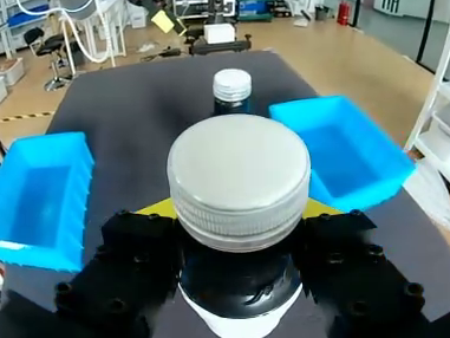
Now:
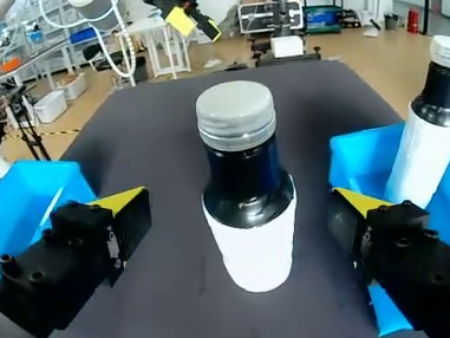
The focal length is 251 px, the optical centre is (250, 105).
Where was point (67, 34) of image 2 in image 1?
[5, 18]
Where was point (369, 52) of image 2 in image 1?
[298, 42]
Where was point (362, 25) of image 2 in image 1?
[292, 15]
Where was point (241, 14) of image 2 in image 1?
[176, 0]
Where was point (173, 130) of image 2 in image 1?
[143, 107]
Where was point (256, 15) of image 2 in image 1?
[191, 2]
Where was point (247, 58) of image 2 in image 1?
[180, 43]
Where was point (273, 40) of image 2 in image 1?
[206, 27]
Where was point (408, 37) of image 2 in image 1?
[337, 28]
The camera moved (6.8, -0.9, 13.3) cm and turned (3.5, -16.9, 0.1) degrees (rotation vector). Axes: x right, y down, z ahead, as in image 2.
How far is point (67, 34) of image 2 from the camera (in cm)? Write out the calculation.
Same point in image 1: (5, 18)
Lens distortion: too large to triangulate
Depth ≈ 363.0 cm
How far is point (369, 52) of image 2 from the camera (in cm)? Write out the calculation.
Same point in image 1: (298, 42)
Lens distortion: too large to triangulate
Depth ≈ 283.2 cm
